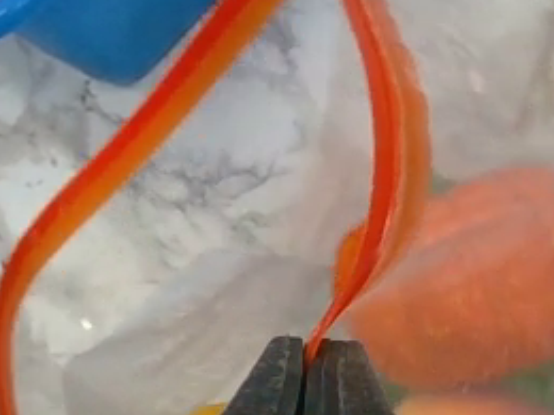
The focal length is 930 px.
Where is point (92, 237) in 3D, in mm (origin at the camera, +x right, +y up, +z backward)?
(-103, -17, -534)

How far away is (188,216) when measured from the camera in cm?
51.2

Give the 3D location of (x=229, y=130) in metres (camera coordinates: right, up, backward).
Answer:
(-0.025, 0.042, -0.521)

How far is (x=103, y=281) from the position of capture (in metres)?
0.520

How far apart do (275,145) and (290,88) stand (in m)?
0.034

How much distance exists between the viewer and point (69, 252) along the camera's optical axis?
0.538 metres

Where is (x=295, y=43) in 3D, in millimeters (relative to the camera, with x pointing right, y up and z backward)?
(11, 92, -523)

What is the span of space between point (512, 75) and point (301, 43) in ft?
0.406

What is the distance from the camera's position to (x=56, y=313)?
20.71 inches

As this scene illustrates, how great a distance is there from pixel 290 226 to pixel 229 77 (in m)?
0.105

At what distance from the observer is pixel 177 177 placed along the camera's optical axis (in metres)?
0.524

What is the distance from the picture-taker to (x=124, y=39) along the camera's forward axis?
1.699 feet

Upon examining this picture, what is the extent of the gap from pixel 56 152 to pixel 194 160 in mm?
97

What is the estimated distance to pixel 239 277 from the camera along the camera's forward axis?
18.96 inches

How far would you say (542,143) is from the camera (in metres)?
0.441

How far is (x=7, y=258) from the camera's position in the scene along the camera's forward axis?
555 mm
